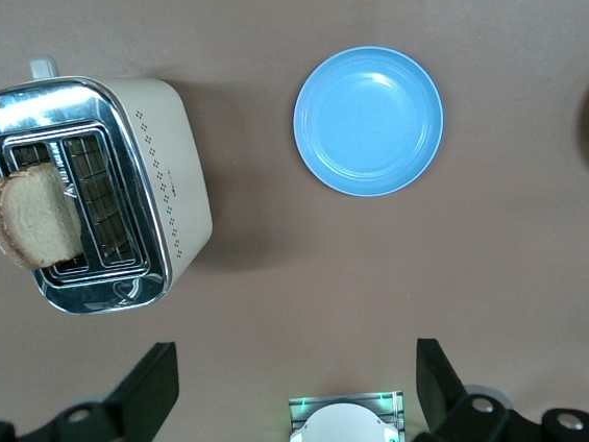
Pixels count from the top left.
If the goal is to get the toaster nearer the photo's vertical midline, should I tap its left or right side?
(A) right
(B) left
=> B
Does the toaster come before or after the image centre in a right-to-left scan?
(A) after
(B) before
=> A
